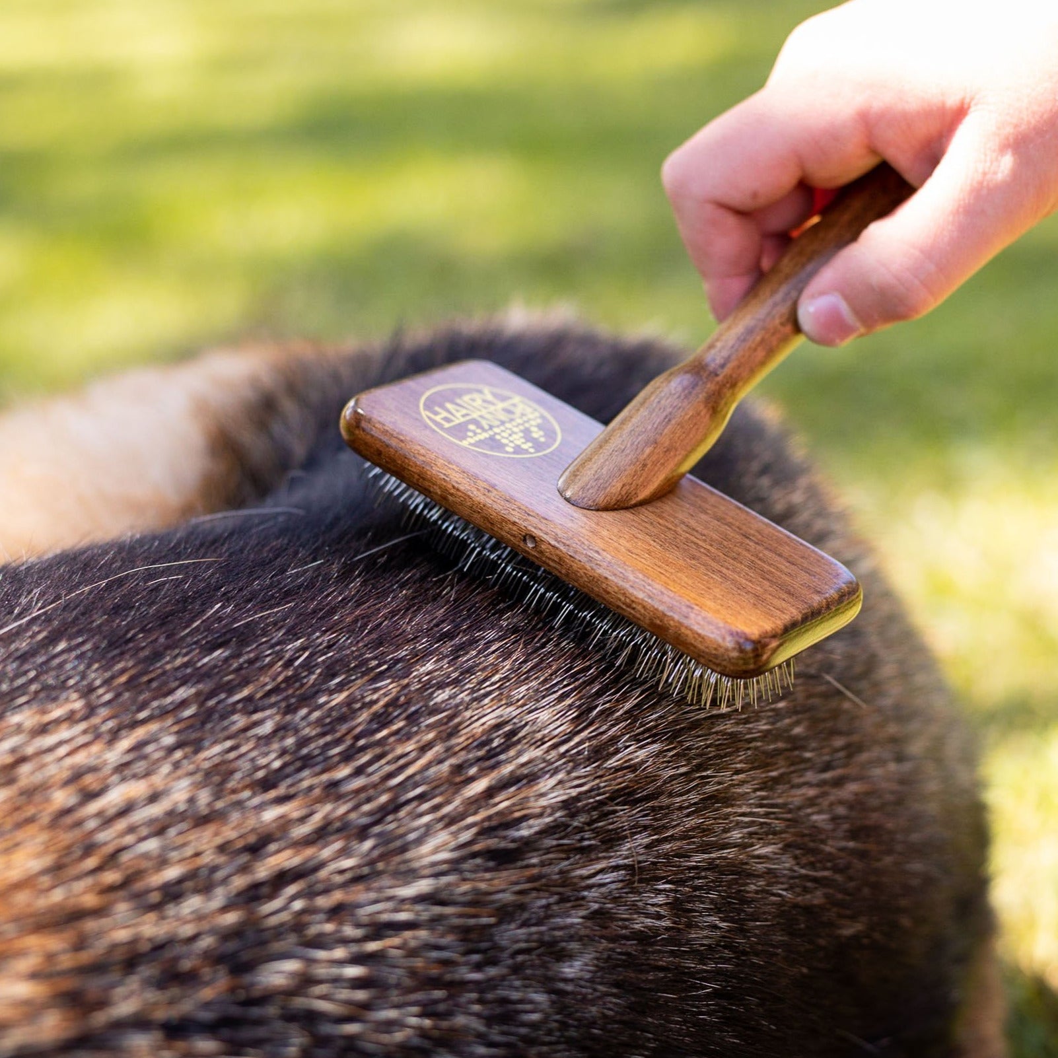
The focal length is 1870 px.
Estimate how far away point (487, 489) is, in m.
0.378
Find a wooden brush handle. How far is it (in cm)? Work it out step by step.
Location: (720, 366)
Edge pixels: (590, 509), (895, 172)
Apparent size = sqrt((895 - 590)^2 + (509 - 172)^2) = 455 px
Physical size ≈ 9.8 cm
Depth = focal length * physical size / apparent size = 1870 * 9.8 / 455 = 40.3 cm
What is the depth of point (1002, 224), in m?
0.409
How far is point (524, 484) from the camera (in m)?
0.381
